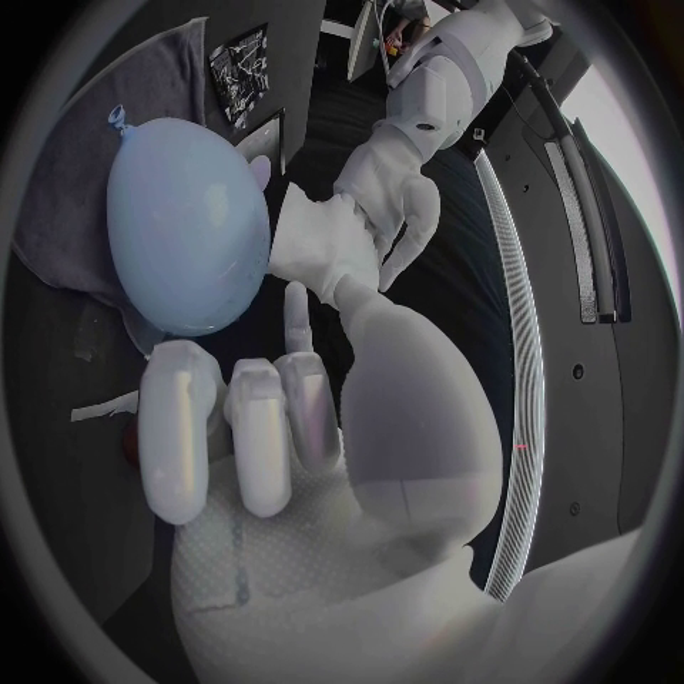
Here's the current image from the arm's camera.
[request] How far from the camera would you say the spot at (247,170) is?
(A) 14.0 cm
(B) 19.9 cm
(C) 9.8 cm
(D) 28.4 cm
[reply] A
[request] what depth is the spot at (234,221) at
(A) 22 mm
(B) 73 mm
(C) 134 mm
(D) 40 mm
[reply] C
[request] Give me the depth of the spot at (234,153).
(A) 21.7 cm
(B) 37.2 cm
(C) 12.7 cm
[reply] C
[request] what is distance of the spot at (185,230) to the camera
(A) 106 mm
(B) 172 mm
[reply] A
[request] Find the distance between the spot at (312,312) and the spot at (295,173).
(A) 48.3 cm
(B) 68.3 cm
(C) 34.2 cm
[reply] B
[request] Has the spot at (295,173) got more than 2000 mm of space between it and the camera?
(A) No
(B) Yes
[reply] A
